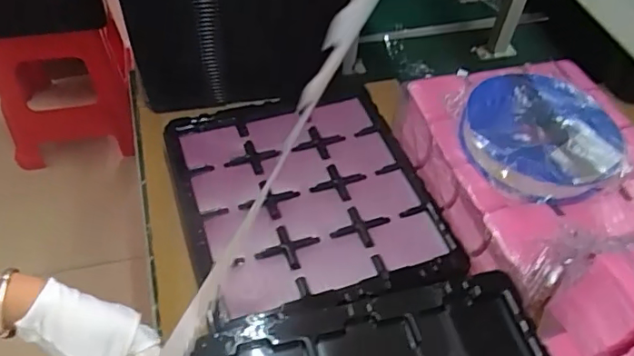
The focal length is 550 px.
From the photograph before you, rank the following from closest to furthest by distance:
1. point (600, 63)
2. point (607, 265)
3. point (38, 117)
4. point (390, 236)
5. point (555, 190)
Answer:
point (607, 265) → point (555, 190) → point (390, 236) → point (600, 63) → point (38, 117)

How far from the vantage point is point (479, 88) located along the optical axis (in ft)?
2.490

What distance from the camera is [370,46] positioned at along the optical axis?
108.3 centimetres

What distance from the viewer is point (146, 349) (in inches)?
19.01

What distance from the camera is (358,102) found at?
877mm

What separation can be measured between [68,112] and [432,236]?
4.333 feet

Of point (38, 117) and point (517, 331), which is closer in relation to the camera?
point (517, 331)

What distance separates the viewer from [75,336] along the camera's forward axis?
45.4 centimetres

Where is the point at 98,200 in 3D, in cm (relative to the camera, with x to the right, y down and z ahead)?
(-74.0, 7.5, 185.4)

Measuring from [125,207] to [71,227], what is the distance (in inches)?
9.55

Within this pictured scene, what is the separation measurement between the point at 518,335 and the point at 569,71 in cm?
49.4

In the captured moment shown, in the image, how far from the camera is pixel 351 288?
0.684m

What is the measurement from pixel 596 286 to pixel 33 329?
514 millimetres

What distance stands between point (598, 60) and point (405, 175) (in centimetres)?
48.9

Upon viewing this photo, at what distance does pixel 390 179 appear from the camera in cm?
79.2

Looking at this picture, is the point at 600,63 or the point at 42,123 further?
the point at 42,123

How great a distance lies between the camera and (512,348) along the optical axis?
52.2 centimetres

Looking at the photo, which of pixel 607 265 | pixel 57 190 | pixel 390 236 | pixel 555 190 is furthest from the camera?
pixel 57 190

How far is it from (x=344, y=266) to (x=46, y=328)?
362 millimetres

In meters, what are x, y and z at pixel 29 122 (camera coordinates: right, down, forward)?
(-0.866, -0.168, 1.650)

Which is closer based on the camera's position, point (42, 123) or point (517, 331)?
point (517, 331)

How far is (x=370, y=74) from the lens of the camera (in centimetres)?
101.4

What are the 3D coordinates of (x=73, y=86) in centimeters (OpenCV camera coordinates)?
(-84.0, -31.4, 188.5)
